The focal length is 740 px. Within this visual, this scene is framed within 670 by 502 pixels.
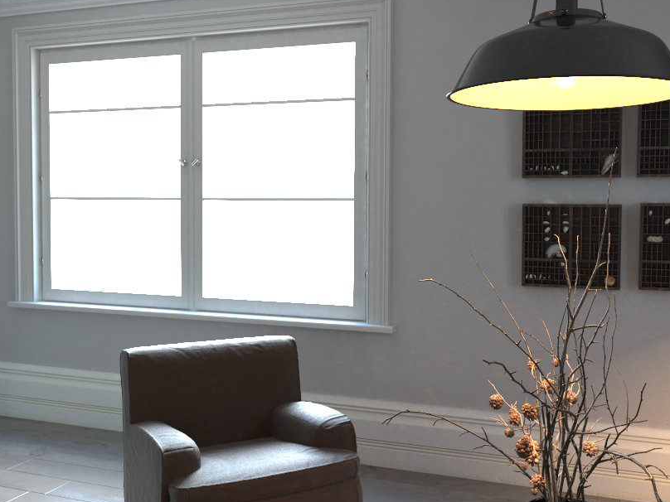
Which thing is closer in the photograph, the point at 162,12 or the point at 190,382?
the point at 190,382

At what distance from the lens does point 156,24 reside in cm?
443

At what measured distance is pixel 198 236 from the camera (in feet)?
14.7

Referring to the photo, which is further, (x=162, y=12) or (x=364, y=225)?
(x=162, y=12)

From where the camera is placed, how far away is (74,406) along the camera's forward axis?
4.80m

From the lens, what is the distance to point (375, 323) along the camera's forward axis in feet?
13.2

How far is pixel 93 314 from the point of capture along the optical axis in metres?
4.74

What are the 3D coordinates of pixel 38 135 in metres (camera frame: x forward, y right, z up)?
(4.88, -1.95, 0.76)

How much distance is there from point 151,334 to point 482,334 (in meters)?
2.05

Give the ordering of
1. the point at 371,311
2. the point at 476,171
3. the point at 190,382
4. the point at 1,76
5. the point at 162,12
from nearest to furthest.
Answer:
the point at 190,382 → the point at 476,171 → the point at 371,311 → the point at 162,12 → the point at 1,76

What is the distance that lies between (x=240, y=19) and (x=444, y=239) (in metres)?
1.73

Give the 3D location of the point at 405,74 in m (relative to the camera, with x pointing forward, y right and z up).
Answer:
(3.90, 0.37, 0.94)

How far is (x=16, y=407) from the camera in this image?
497 centimetres

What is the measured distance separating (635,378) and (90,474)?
2.83 meters

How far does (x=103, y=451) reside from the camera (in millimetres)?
4286

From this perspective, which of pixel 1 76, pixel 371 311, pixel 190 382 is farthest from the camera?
pixel 1 76

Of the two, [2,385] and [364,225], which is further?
[2,385]

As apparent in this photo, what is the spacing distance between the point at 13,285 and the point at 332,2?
2833 mm

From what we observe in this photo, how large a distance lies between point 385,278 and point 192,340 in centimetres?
131

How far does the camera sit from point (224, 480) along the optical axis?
2652 mm

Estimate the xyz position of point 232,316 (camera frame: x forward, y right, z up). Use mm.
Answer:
(4297, -593, -382)

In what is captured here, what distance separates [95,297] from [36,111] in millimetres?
1286

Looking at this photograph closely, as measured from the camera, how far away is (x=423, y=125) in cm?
388
